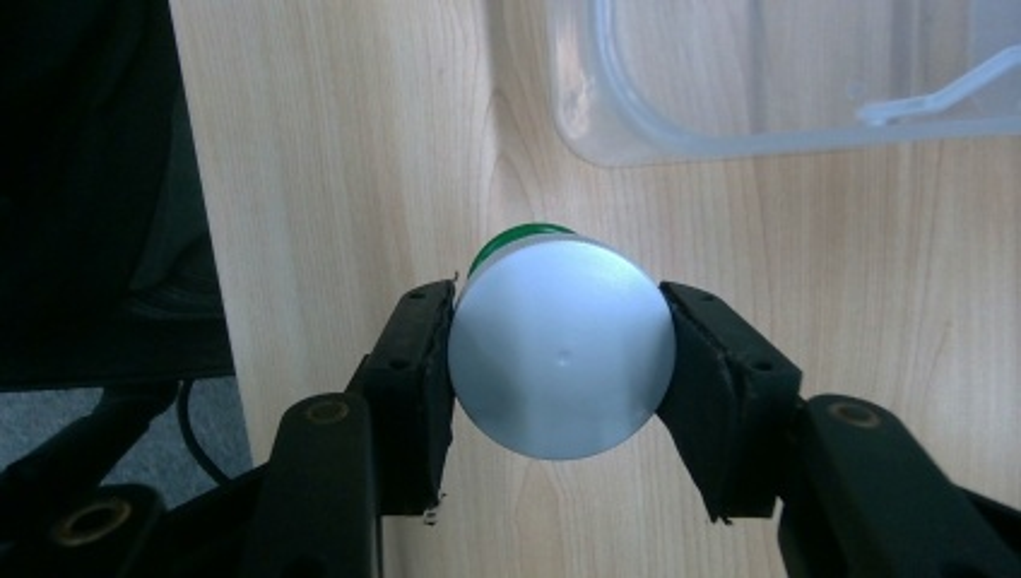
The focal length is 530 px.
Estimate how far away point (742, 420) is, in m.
0.070
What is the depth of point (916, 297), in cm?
26.8
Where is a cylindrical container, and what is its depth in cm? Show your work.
Position in the image: (562, 343)
Edge pixels: (456, 308), (666, 387)
Size in the image = √((666 - 456)² + (387 - 308)²) = 224 px
Physical size ≈ 3.7 cm
Depth = focal length × physical size / size in the image = 530 × 3.7 / 224 = 8.8 cm
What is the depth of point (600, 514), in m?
0.267
